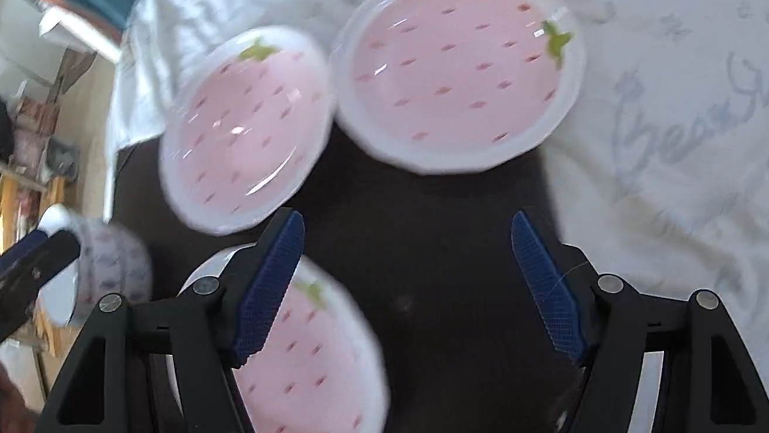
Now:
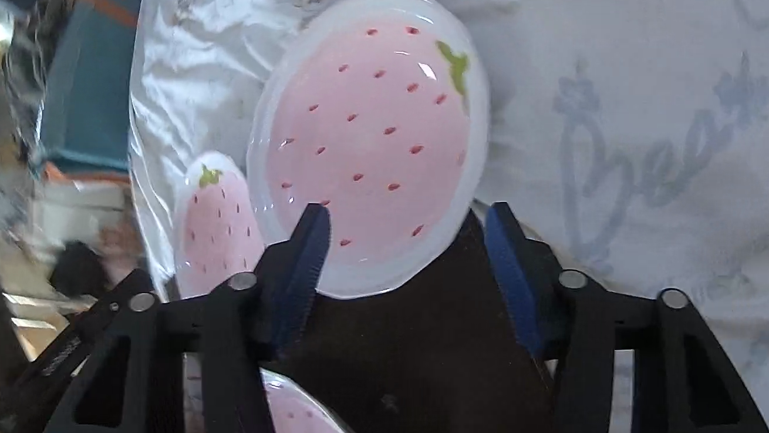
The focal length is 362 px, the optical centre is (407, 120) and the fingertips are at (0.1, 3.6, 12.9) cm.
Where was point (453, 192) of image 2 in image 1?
[537, 118]
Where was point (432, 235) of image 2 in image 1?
[510, 143]
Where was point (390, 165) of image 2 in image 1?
[478, 89]
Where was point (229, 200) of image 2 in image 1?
[272, 79]
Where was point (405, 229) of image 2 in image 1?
[485, 135]
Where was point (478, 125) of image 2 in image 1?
[571, 80]
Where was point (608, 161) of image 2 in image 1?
[642, 127]
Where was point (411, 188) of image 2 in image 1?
[495, 109]
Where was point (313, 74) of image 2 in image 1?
[417, 6]
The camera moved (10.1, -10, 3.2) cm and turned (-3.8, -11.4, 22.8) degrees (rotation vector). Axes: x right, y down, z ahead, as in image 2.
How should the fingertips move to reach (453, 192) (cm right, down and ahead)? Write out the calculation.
In image 1: (537, 118)
Lens distortion: small
With the camera's turn undone = (537, 118) rotated by (3.8, 11.4, -22.8) degrees = (608, 22)
Shift in y = 22 - 192 = -170 px
Pixels from centre = 22 - 120 = -98 px
Depth = (focal length × move down - pixels from centre × move ahead) / shift = (362 × (-10) - (-98) × 3.2) / (-170) = (-3620 - (-313.6)) / (-170) = -3306.4 / (-170) = 19.4 cm
Right of the camera = (x - centre x) × depth / focal length = (453 - 407) × 19.4 / 362 = 2.5 cm
Down from the camera = (y - centre y) × depth / focal length = (192 - 120) × 19.4 / 362 = 3.9 cm
From the fingertips = (right, down, depth) - fingertips = (2.5, 3.9, 19.4) - (0.1, 3.6, 12.9) = (2.4, 0.3, 6.5) cm
If I closed now, would that point be between the fingertips? no
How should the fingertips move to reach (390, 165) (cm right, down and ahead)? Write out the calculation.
In image 1: (478, 89)
Lens distortion: small
With the camera's turn undone = (478, 89) rotated by (3.8, 11.4, -22.8) degrees = (532, 21)
Shift in y = 21 - 165 = -144 px
Pixels from centre = 21 - 120 = -99 px
Depth = (focal length × move down - pixels from centre × move ahead) / shift = (362 × (-10) - (-99) × 3.2) / (-144) = (-3620 - (-316.8)) / (-144) = -3303.2 / (-144) = 22.9 cm
Right of the camera = (x - centre x) × depth / focal length = (390 - 407) × 22.9 / 362 = -1.1 cm
Down from the camera = (y - centre y) × depth / focal length = (165 - 120) × 22.9 / 362 = 2.8 cm
From the fingertips = (right, down, depth) - fingertips = (-1.1, 2.8, 22.9) - (0.1, 3.6, 12.9) = (-1.2, -0.8, 10.0) cm
If I closed now, would that point be between the fingertips? no
